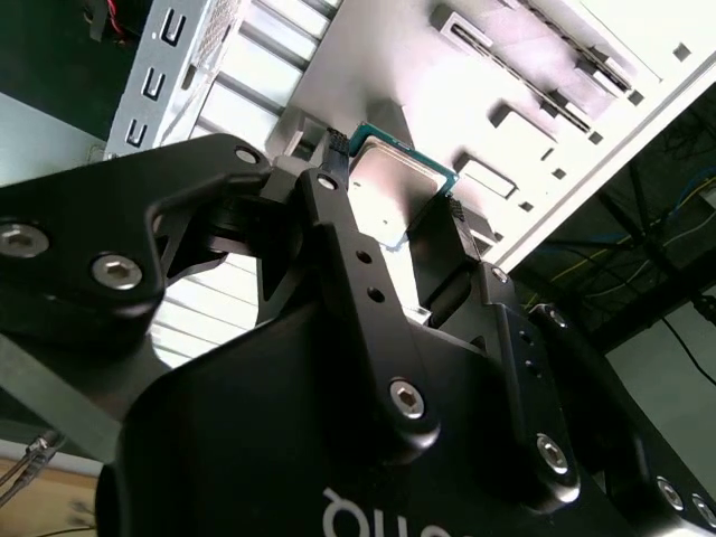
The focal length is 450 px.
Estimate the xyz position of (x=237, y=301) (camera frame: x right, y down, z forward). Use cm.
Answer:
(-12.4, 3.6, 46.7)

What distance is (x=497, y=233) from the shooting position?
0.435 metres

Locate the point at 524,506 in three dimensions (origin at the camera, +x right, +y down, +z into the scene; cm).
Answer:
(2.7, 3.9, 7.2)

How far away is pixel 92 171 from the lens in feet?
0.257

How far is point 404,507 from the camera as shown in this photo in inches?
2.43

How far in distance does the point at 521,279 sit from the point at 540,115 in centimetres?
129.0

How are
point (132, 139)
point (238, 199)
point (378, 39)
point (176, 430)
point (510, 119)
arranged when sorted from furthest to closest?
point (510, 119)
point (378, 39)
point (132, 139)
point (238, 199)
point (176, 430)

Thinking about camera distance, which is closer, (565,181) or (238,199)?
(238,199)

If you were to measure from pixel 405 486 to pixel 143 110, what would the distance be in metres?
0.163

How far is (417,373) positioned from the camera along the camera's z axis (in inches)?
2.88

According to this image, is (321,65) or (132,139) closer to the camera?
(132,139)

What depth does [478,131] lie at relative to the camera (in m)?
0.355

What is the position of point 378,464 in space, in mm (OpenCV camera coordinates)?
(3, 29, 65)

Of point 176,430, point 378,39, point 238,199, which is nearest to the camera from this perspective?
point 176,430

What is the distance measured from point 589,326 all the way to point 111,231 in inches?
76.22

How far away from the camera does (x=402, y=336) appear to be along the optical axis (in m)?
0.079

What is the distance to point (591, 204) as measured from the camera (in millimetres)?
1379

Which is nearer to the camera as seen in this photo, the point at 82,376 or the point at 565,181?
the point at 82,376

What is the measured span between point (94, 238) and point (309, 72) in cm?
28.8

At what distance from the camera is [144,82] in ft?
0.527

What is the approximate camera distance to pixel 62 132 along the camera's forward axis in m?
0.330

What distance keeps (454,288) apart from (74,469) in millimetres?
1160

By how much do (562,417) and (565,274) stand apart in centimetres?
162.9
